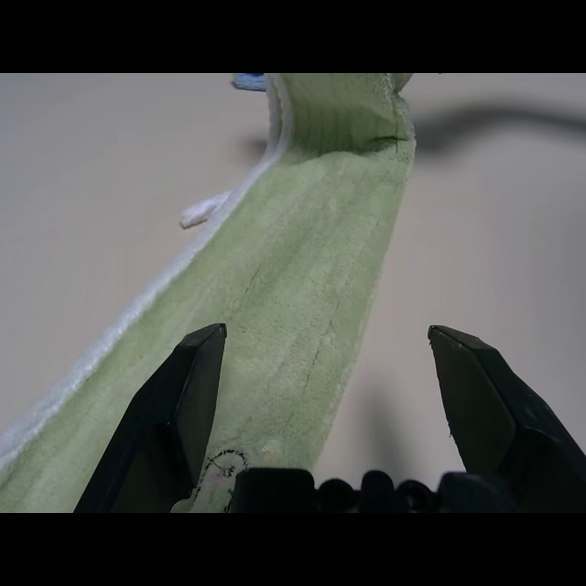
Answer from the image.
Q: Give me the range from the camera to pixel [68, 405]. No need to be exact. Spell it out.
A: One hundred fifty-six millimetres
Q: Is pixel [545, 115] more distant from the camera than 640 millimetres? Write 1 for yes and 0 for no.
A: 0
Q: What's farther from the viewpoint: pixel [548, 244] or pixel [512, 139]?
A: Pixel [512, 139]
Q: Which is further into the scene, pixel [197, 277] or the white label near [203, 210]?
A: The white label near [203, 210]
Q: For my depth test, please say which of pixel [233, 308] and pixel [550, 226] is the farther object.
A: Pixel [550, 226]
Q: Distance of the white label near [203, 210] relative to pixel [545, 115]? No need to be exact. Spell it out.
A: Three hundred fifty-six millimetres
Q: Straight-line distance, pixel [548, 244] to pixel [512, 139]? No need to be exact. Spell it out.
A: One hundred fifty-one millimetres
